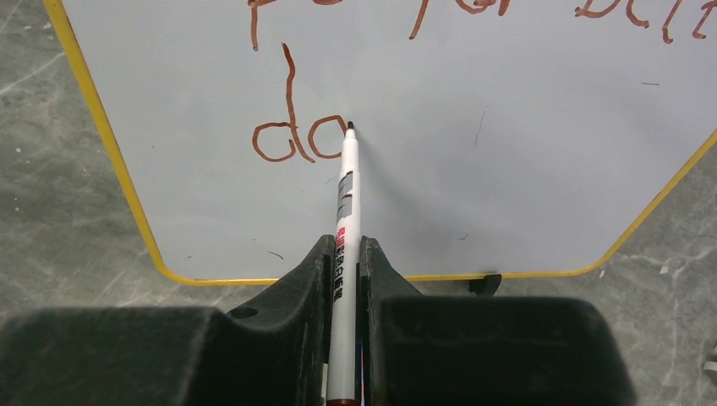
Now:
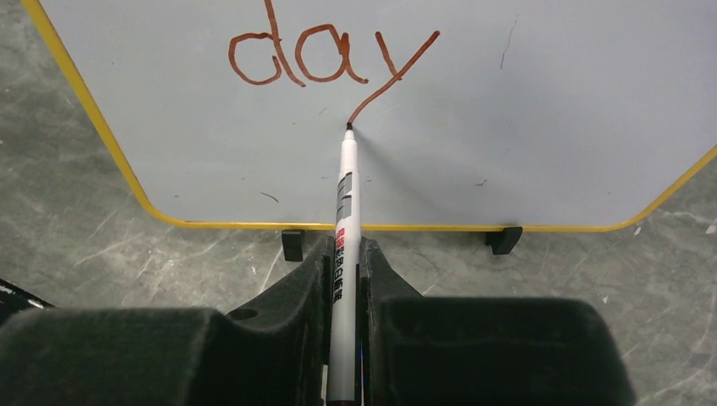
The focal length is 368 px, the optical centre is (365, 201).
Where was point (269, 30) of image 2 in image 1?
[288, 120]
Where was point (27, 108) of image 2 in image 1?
[45, 177]
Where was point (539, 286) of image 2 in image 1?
hidden
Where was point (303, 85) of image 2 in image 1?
[313, 161]
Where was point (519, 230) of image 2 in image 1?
[499, 277]
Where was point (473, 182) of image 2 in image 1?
[457, 236]
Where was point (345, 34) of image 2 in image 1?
[350, 122]
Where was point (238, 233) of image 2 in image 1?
[241, 289]
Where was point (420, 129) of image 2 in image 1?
[410, 194]
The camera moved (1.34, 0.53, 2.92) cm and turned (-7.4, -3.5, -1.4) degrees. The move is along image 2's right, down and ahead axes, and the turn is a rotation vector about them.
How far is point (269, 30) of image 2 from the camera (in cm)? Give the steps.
In image 1: (288, 120)
Lens distortion: small
Without the rotation = (288, 120) rotated by (7.4, 3.5, 1.4) degrees = (311, 68)
Disparity in x = 311 - 269 = 42 px
Pixels from centre = 311 - 365 = -54 px
Depth = (focal length * move right - pixels from centre * move ahead) / disparity = (368 * 1.34 - (-54) * 2.92) / 42 = (493.12 - (-157.68)) / 42 = 650.8 / 42 = 15.5 cm
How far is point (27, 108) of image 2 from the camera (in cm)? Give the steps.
In image 1: (45, 177)
Lens distortion: small
Without the rotation = (45, 177) rotated by (7.4, 3.5, 1.4) degrees = (79, 124)
Disparity in x = 79 - 27 = 52 px
Pixels from centre = 79 - 365 = -286 px
Depth = (focal length * move right - pixels from centre * move ahead) / disparity = (368 * 1.34 - (-286) * 2.92) / 52 = (493.12 - (-835.12)) / 52 = 1328.24 / 52 = 25.5 cm
